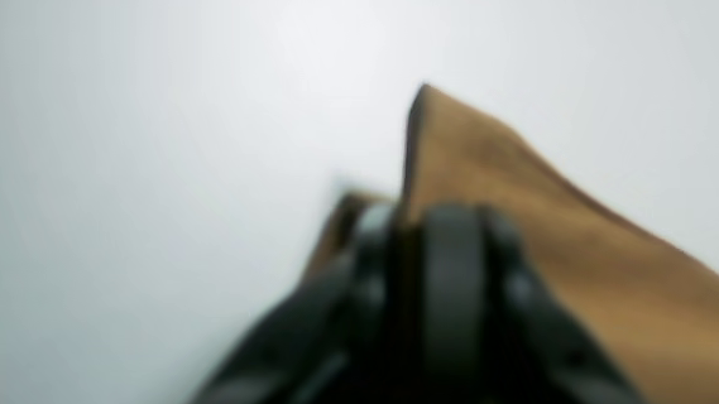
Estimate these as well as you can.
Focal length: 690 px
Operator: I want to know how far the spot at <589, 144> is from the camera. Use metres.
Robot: 0.174 m.
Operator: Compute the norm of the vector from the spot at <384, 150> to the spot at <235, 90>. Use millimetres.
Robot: 34 mm
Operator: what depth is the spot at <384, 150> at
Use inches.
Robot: Estimated at 6.3 in.
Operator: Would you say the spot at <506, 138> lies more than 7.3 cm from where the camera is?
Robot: yes
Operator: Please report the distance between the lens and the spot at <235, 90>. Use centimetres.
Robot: The camera is 15.2 cm from the spot at <235, 90>.
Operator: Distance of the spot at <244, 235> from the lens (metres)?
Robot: Looks like 0.147 m.
